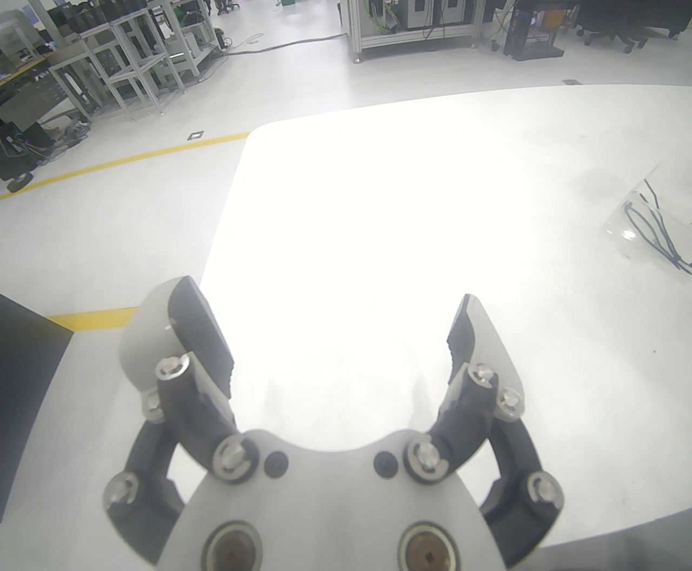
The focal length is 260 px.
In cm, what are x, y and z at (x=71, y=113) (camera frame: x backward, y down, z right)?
(-298.1, -221.0, -342.1)

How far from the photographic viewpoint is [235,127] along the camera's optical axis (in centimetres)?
206.2

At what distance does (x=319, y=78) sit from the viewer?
240.4cm

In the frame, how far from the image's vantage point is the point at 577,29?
2416 millimetres

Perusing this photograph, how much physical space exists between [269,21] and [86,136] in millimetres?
3562

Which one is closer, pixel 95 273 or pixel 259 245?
pixel 259 245

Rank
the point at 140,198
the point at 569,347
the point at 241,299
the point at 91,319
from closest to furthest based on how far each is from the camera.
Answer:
1. the point at 569,347
2. the point at 241,299
3. the point at 91,319
4. the point at 140,198

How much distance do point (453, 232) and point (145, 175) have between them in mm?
2310

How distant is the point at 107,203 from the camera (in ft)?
5.61

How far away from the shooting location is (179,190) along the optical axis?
1647 mm

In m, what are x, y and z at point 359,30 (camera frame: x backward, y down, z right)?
(-2.332, -2.442, 0.224)

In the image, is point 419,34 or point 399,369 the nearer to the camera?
point 399,369

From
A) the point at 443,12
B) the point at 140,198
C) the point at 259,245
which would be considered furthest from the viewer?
the point at 443,12

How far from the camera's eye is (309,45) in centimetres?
308.3

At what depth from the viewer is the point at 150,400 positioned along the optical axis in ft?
0.25

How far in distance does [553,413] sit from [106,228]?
213.2 cm

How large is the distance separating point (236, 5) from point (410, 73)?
17.465 ft

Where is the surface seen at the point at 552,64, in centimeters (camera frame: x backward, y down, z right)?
(-202.8, -193.5, 189.4)

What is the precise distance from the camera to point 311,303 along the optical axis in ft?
0.82

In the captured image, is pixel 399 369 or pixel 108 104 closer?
pixel 399 369

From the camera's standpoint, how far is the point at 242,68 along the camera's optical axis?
2.94 m

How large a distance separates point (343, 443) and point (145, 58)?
3.94 m

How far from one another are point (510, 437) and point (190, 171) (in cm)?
216.7
